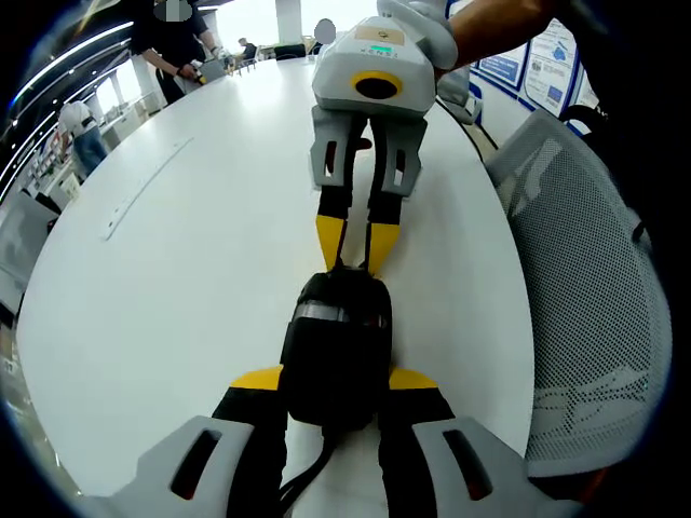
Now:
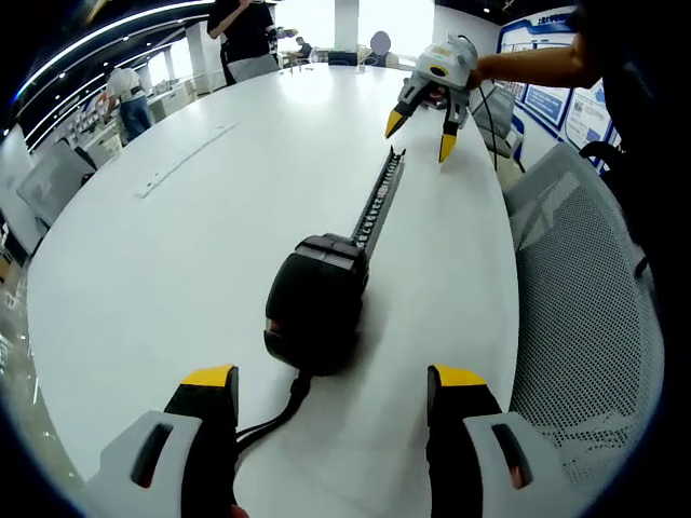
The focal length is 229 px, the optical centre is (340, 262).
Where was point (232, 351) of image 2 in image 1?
hidden
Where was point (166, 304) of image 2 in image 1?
[160, 365]
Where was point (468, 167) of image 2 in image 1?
[444, 147]
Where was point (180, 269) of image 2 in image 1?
[163, 321]
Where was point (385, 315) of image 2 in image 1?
[399, 331]
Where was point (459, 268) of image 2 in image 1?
[461, 260]
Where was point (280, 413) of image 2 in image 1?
[315, 457]
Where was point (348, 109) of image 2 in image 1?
[306, 102]
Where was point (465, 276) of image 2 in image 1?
[469, 268]
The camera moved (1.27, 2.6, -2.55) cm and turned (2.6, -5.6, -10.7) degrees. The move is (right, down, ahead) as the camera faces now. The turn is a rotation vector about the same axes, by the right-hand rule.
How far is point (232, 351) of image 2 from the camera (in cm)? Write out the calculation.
Match in image 1: hidden, so can't triangulate
Estimated depth ≈ 16.4 cm
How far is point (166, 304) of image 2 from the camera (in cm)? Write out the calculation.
Match in image 1: (160, 365)
Lens distortion: too large to triangulate
Estimated depth ≈ 18.1 cm
